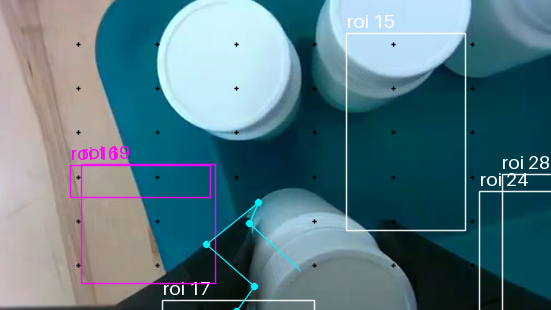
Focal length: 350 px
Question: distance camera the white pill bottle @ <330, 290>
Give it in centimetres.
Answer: around 8 centimetres

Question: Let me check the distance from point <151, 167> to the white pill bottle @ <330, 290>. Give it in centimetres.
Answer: around 12 centimetres

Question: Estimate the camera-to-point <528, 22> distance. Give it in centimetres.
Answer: around 9 centimetres

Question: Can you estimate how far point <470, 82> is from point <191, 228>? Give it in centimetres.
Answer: around 15 centimetres

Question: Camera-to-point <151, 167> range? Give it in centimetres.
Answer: around 17 centimetres

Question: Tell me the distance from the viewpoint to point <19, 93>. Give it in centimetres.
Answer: around 19 centimetres

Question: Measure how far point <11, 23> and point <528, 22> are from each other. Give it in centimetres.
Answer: around 23 centimetres

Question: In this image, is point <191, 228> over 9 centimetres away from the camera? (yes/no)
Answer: yes

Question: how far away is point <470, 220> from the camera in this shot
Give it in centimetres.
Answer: around 17 centimetres

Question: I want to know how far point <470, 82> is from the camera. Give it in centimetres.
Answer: around 16 centimetres

